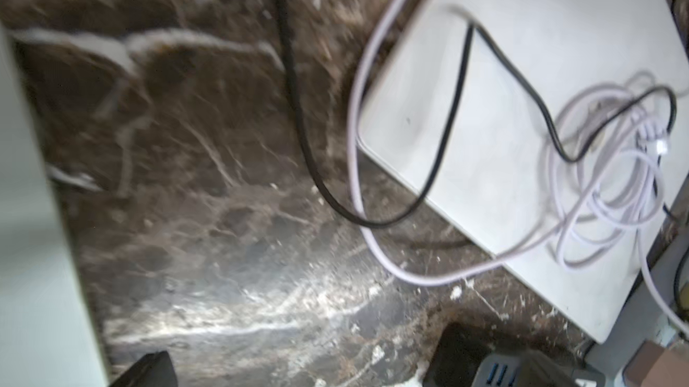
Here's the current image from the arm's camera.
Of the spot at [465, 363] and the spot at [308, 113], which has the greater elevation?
the spot at [465, 363]
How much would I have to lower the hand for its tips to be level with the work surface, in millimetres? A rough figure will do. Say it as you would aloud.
seventy-nine millimetres
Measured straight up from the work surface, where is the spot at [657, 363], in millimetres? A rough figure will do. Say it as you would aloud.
forty-five millimetres
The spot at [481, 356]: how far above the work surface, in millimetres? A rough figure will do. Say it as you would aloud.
twenty-eight millimetres
